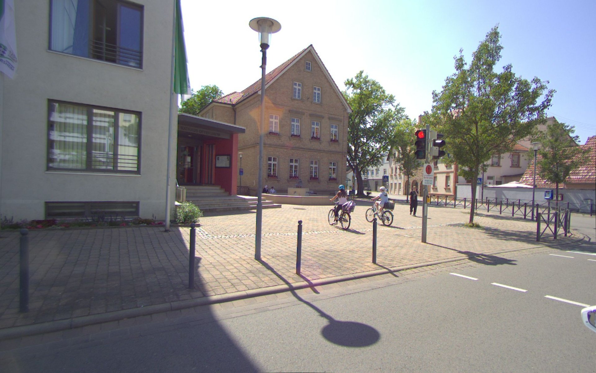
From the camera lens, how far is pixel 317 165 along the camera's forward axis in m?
33.6

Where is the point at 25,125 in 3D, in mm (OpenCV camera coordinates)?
(-7501, -1651, 8337)

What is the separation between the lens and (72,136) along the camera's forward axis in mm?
9273

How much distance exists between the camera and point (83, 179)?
357 inches

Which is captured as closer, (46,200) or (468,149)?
(46,200)

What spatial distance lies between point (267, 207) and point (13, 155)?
32.9ft

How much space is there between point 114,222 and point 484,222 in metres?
15.1

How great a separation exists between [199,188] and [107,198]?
7.40m

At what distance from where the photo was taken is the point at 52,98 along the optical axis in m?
8.76

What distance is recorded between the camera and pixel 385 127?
4531 centimetres

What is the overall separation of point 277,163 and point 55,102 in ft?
74.2

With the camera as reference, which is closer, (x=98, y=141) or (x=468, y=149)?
(x=98, y=141)

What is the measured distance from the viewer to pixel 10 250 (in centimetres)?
559

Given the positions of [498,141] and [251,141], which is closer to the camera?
[498,141]

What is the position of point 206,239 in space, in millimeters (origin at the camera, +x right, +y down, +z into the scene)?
(-2291, 1195, 7502)

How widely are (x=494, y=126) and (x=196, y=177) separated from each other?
16361 millimetres

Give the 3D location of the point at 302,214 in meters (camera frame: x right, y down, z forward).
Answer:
(0.08, 1.11, 13.45)

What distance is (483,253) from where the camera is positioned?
7436 mm

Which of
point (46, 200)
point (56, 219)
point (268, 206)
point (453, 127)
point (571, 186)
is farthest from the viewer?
point (571, 186)

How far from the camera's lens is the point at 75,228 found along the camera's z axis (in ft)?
25.1

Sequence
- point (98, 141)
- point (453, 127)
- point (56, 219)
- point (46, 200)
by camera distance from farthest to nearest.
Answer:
point (453, 127)
point (98, 141)
point (46, 200)
point (56, 219)

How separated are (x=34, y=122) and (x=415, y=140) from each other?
1061 centimetres

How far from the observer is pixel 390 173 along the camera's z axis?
2695 inches
